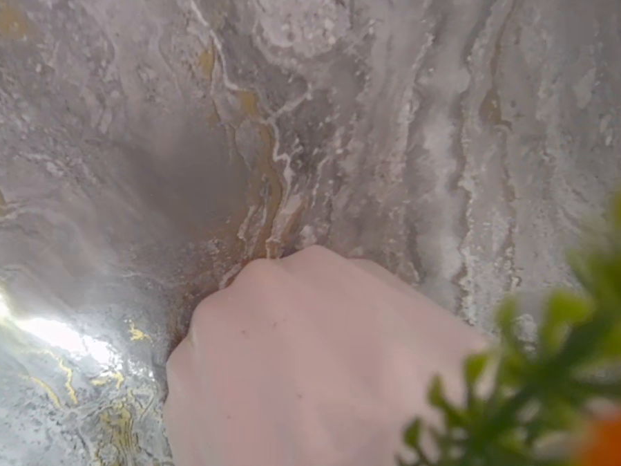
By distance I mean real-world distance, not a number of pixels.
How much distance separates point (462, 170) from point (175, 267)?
0.311 ft

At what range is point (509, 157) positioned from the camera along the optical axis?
0.564 feet

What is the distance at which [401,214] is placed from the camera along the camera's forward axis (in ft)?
0.526

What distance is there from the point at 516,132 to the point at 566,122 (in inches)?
0.72

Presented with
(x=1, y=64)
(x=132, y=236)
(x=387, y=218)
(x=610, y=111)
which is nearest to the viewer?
(x=1, y=64)

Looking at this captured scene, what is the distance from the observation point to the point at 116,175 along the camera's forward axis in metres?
0.116

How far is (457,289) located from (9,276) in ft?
0.484

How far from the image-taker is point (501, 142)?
6.64 inches

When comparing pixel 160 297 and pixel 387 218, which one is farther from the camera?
pixel 387 218

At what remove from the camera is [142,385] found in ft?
0.448

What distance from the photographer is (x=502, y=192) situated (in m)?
0.175

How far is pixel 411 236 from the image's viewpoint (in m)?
0.165

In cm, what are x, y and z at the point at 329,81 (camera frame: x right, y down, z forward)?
(0.3, -3.8, 13.6)

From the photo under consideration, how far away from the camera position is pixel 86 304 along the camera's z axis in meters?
0.121

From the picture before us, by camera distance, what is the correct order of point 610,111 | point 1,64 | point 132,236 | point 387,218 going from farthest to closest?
point 610,111, point 387,218, point 132,236, point 1,64

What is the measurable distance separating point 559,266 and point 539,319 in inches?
0.79

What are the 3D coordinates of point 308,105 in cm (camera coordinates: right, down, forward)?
(-0.2, -3.2, 13.6)

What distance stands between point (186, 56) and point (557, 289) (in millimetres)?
159

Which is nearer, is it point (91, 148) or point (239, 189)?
point (91, 148)

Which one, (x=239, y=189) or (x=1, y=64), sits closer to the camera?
(x=1, y=64)

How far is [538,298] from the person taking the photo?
199 millimetres

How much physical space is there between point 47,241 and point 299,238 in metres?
0.074

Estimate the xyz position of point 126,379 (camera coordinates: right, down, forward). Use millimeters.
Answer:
(-57, 43, 133)
